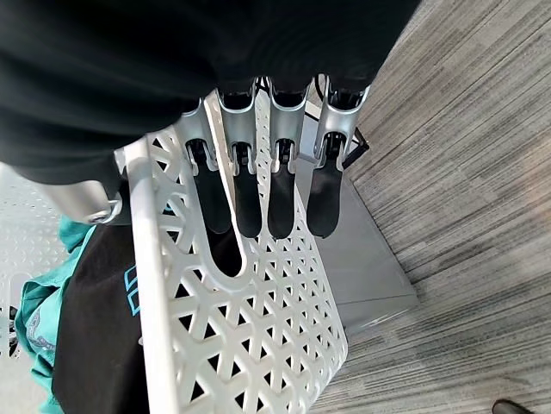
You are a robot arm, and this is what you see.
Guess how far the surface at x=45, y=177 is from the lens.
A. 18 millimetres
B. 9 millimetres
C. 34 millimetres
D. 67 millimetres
D. 67 millimetres
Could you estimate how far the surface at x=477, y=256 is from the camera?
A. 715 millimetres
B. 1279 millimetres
A. 715 millimetres
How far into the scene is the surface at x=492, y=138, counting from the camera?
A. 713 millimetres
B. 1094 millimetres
A. 713 millimetres
